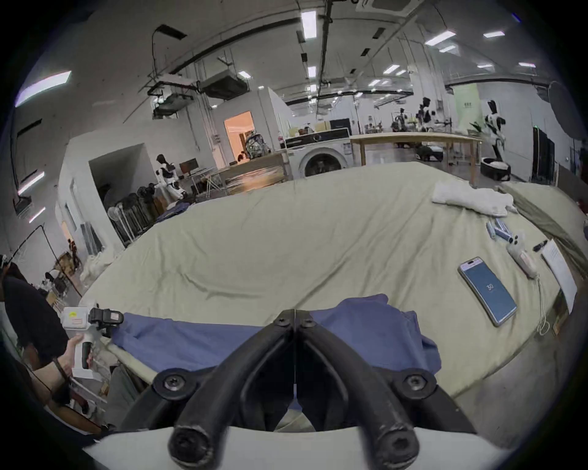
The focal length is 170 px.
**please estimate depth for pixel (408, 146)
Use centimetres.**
492.8 cm.

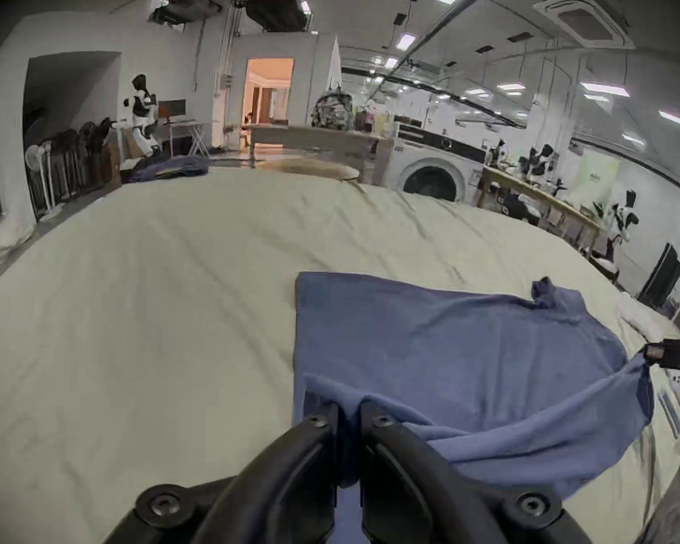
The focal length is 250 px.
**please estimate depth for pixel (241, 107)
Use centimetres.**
497.0 cm.

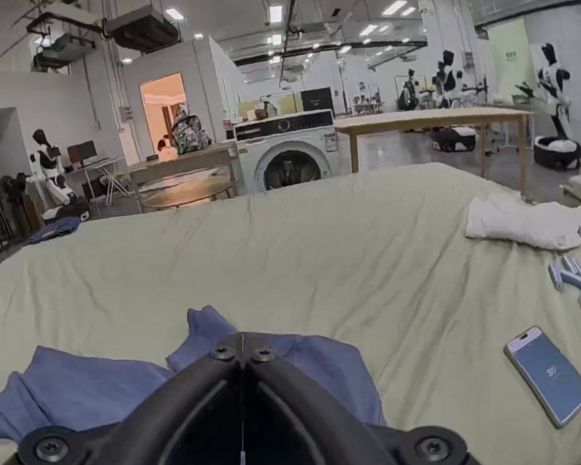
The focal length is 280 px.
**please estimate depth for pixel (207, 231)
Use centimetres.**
82.6 cm.

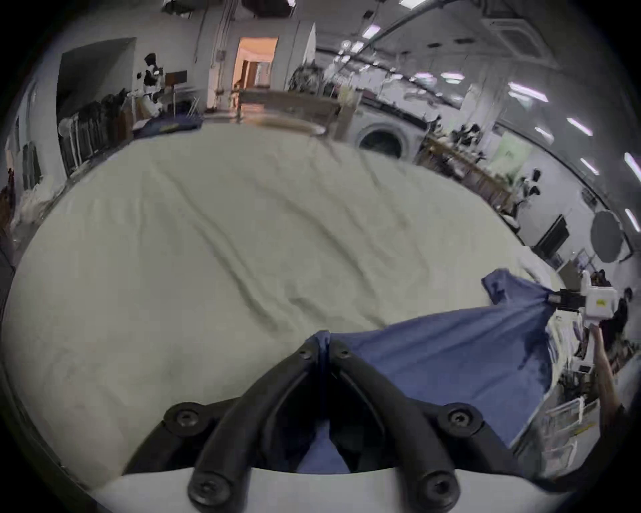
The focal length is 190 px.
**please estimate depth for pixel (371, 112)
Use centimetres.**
104.9 cm.

